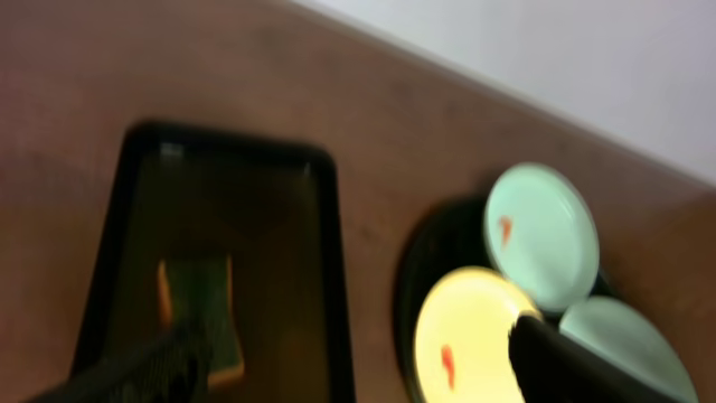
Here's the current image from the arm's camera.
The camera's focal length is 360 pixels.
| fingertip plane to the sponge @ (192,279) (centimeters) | 16.2 |
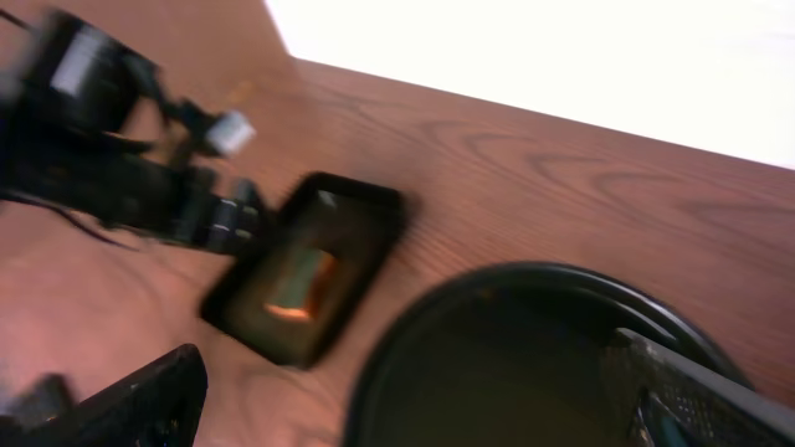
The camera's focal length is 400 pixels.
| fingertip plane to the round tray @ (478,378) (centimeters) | 23.5 |
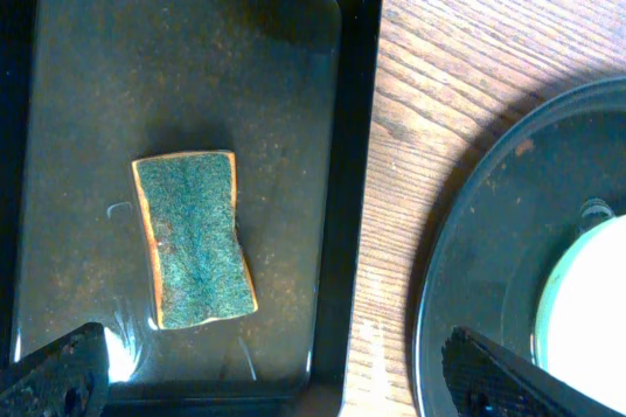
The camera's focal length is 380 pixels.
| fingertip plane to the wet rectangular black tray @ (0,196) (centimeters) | 10.1 |
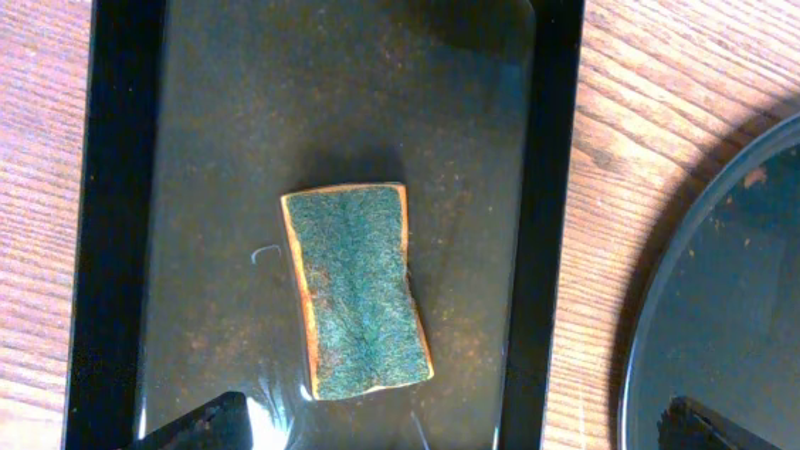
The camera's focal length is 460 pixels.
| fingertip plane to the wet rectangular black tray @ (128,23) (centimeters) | 13.3 |
